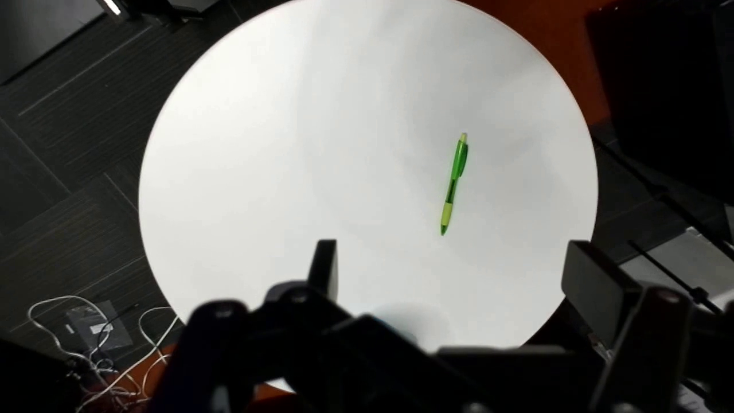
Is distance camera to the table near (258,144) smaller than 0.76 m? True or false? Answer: True.
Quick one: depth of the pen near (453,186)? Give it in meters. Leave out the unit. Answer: 0.532
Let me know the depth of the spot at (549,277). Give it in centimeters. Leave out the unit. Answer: 61.5
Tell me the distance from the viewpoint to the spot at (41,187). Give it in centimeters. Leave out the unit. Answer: 126.6
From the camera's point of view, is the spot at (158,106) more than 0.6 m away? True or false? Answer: True.
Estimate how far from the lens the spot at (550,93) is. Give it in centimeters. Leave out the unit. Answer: 49.4
